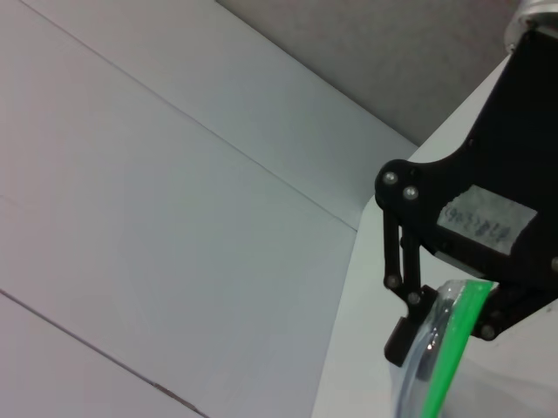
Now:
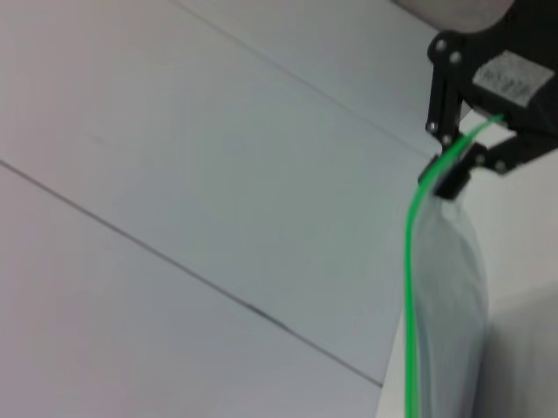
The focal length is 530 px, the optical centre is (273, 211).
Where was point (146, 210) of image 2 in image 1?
[41, 281]
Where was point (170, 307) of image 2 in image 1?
[62, 394]
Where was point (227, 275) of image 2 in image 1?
[131, 355]
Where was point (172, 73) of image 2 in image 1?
[82, 134]
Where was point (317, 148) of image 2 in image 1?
[234, 216]
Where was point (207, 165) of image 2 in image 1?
[114, 232]
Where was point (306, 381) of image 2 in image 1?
out of view
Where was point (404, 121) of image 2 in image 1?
[320, 192]
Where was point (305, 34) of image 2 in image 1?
[224, 103]
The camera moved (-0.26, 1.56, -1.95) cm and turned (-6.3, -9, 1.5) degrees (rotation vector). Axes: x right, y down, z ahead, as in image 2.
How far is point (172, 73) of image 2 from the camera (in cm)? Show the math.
In image 1: (82, 134)
Lens distortion: small
Corrected for the turn = (82, 134) rotated by (6.3, 9, -1.5) degrees = (166, 82)
Shift in y = 82 − 73 = 9 px, too small to triangulate
Depth ≈ 69.8 cm
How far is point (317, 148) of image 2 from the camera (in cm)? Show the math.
In image 1: (234, 216)
Lens distortion: small
Corrected for the turn = (234, 216) rotated by (6.3, 9, -1.5) degrees = (317, 157)
Shift in y = 157 − 148 = 9 px, too small to triangulate
Depth ≈ 73.4 cm
